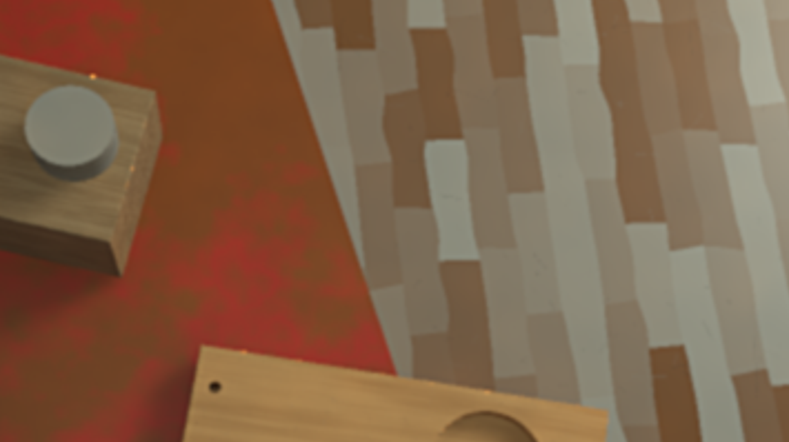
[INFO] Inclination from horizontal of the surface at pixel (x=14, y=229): 89 deg
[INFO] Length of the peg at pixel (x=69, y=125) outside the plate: 0.6 in
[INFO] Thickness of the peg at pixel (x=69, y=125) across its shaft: 1.4 in
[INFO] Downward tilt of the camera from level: 68 deg
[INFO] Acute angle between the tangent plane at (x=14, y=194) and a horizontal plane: 0 deg
